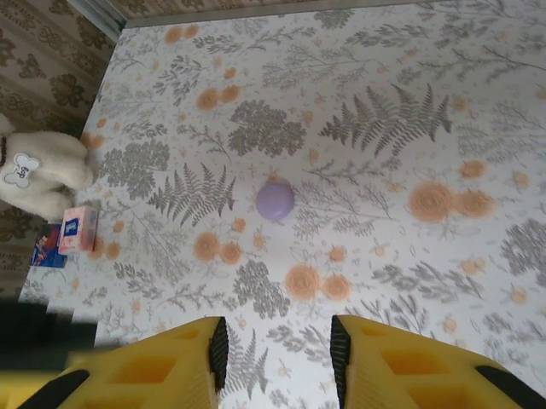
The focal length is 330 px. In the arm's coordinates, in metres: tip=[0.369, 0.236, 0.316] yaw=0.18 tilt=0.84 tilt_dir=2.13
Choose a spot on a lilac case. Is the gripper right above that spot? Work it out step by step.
Lilac case: pixel (275, 201)
Where the gripper would land: (384, 318)
Gap right in the picture ≈ -0.113 m
Gap up in the picture ≈ 0.142 m
Picture right, in the arm's axes = (cos(yaw), sin(yaw)) = (cos(0.18), sin(0.18)) = (0.984, 0.179)
Picture up, in the arm's axes = (-sin(yaw), cos(yaw)) = (-0.179, 0.984)
Move = gap right × picture right + gap up × picture up = -0.113 × (0.984, 0.179) + 0.142 × (-0.179, 0.984) = (-0.137, 0.120) m
New position = tip + move = (0.369, 0.236) + (-0.137, 0.120) = (0.232, 0.356) m
Distance to move = √((-0.137)² + 0.120²) = 0.182 m
Lined up (within 0.02 m)? 0.182 ≥ 0.02, so no
